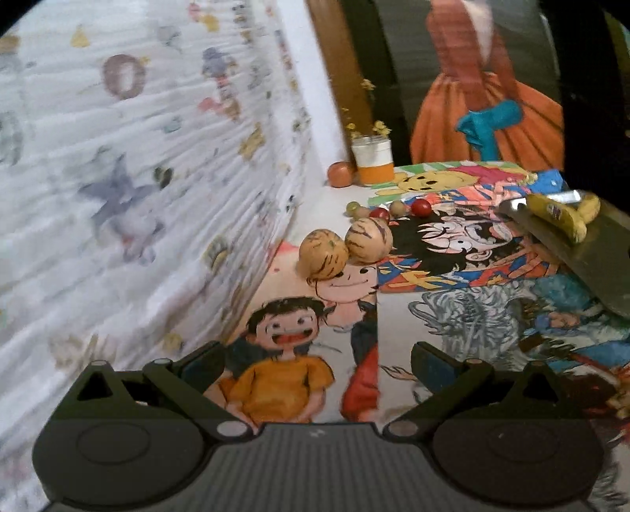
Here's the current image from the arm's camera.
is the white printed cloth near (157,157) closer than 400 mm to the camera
yes
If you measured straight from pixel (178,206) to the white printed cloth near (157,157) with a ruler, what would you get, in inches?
roughly 1.5 in
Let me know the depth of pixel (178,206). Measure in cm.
roughly 17.8 cm
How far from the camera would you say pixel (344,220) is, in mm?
roughly 460 mm
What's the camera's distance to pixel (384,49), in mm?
roughly 667 mm
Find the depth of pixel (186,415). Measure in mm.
roughly 61 mm
